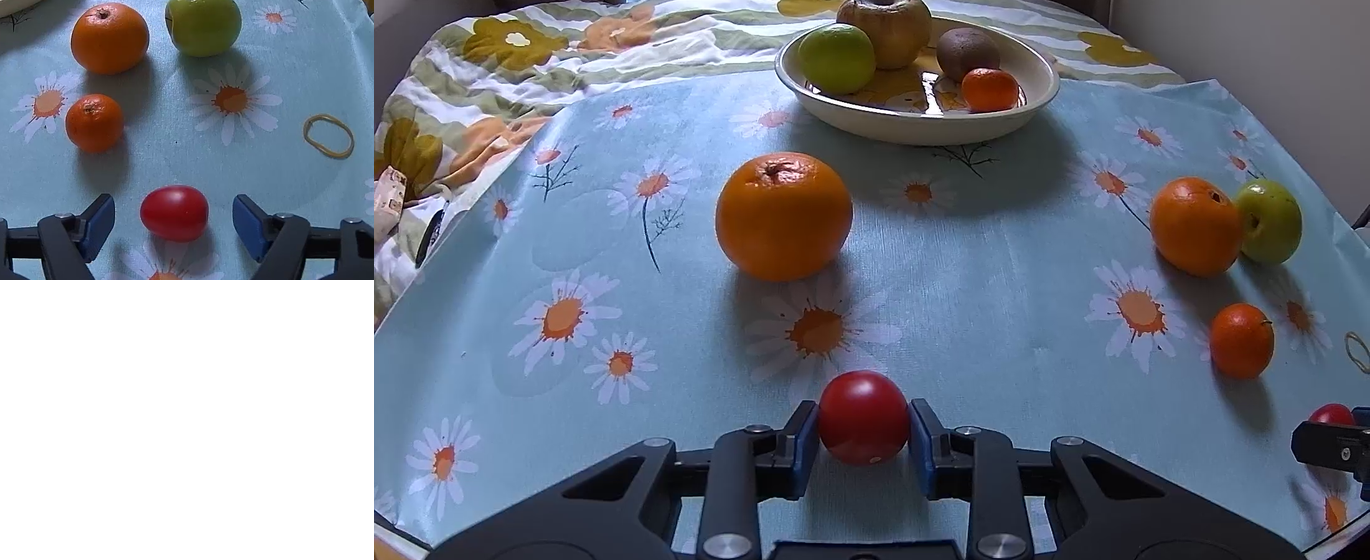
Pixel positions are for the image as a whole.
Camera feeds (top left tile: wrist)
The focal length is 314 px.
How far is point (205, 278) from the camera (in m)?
0.147
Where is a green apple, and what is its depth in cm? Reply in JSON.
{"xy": [203, 21], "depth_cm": 19.9}
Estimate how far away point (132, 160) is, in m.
0.192
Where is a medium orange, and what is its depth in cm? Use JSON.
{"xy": [110, 38], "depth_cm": 20.2}
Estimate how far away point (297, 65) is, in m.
0.220
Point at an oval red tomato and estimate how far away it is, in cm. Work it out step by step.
Location: (174, 213)
Edge pixels: (139, 210), (208, 215)
Size in the image = √((208 − 139)² + (215 − 210)²) = 69 px
Real size ≈ 3.1 cm
Distance = focal length × real size ÷ size in the image = 314 × 3.1 ÷ 69 = 14.1 cm
